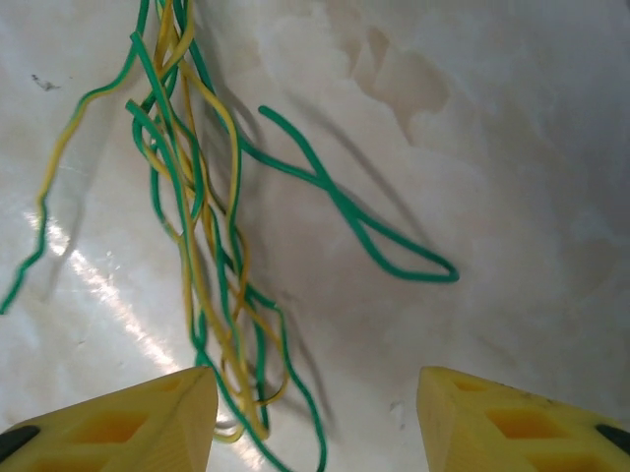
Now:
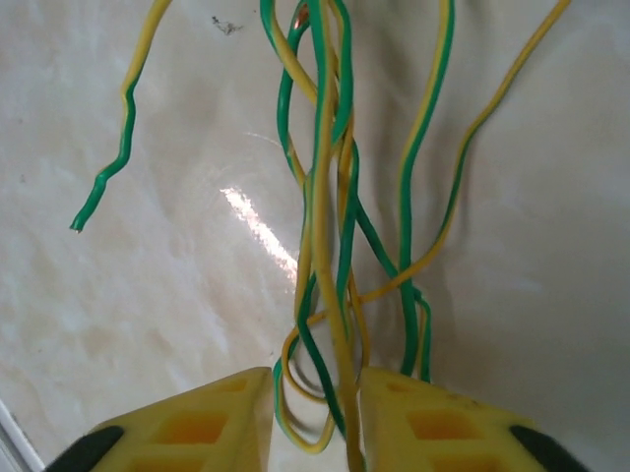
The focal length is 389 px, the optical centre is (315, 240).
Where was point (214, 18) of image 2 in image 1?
[33, 76]
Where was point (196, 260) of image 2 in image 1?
[12, 268]
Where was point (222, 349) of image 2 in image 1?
[37, 344]
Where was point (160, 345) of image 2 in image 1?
out of view
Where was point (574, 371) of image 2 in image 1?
[294, 322]
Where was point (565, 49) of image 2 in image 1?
[275, 132]
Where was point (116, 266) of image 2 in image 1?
out of view
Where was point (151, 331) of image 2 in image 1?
out of view
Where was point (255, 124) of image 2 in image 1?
[71, 160]
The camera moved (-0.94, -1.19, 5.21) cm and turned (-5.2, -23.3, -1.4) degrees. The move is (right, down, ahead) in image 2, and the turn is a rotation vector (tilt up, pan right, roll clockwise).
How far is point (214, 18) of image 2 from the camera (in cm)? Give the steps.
Match in image 1: (33, 76)
Lens distortion: small
With the camera's turn undone = (33, 76) rotated by (5.2, 23.3, 1.4) degrees = (225, 61)
Parallax in y = 61 - 18 = 43 px
Pixels from centre = 61 - 240 = -179 px
Depth = (focal length * move down - pixels from centre * move ahead) / parallax = (389 * (-1.19) - (-179) * 5.21) / 43 = (-462.91 - (-932.59)) / 43 = 469.68 / 43 = 10.9 cm
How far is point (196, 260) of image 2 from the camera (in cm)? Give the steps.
Match in image 1: (12, 268)
Lens distortion: small
With the camera's turn undone = (12, 268) rotated by (5.2, 23.3, 1.4) degrees = (214, 226)
Parallax in y = 226 - 260 = -34 px
Pixels from centre = 226 - 240 = -14 px
Depth = (focal length * move down - pixels from centre * move ahead) / parallax = (389 * (-1.19) - (-14) * 5.21) / (-34) = (-462.91 - (-72.94)) / (-34) = -389.97 / (-34) = 11.5 cm
